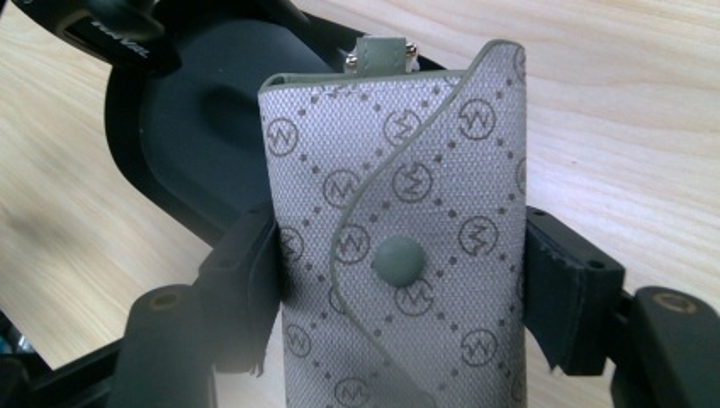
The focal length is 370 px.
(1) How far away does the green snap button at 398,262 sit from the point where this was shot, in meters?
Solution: 0.077 m
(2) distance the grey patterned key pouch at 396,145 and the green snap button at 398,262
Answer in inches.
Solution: 1.0 in
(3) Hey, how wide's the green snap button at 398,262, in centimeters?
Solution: 1.0 cm
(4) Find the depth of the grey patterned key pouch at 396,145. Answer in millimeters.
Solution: 76 mm
